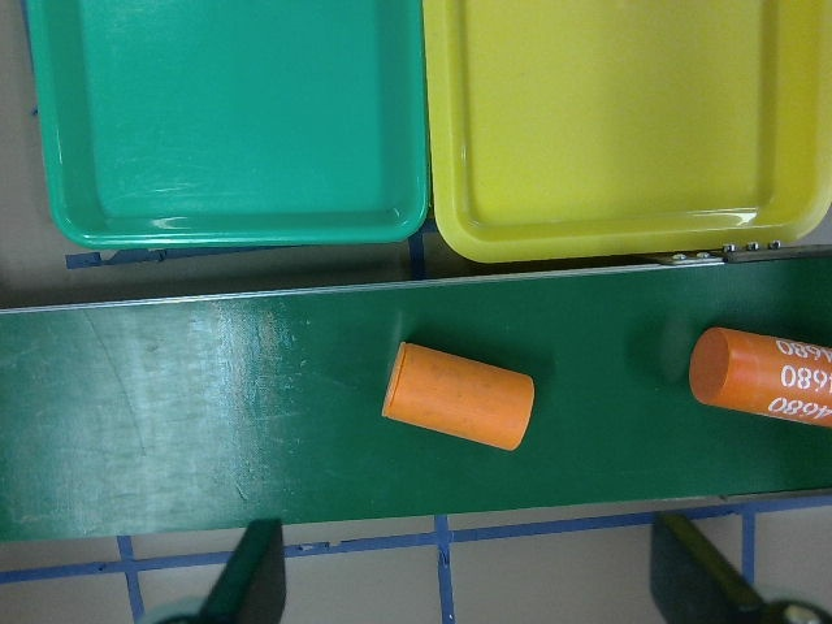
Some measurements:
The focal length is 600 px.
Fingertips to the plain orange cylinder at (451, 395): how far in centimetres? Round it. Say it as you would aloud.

Nineteen centimetres.

